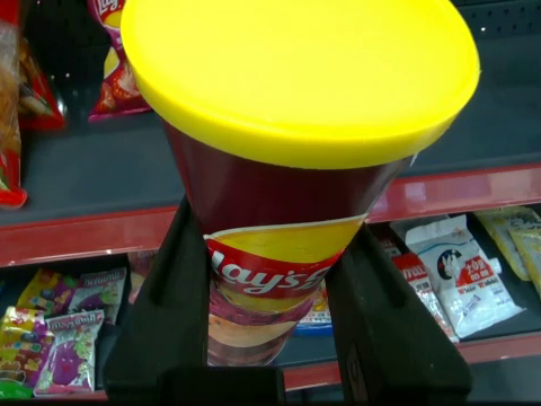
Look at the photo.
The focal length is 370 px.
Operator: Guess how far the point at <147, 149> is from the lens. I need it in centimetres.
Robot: Roughly 38.7 centimetres from the viewpoint.
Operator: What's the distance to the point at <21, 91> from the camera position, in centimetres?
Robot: It's roughly 40.6 centimetres from the lens.
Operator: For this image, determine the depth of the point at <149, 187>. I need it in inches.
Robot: I'd estimate 13.1 inches.
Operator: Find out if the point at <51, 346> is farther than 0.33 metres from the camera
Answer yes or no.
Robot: Yes.
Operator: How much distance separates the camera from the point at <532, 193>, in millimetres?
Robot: Estimated at 353 millimetres.
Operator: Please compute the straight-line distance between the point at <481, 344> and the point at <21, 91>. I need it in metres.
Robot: About 0.816 metres.
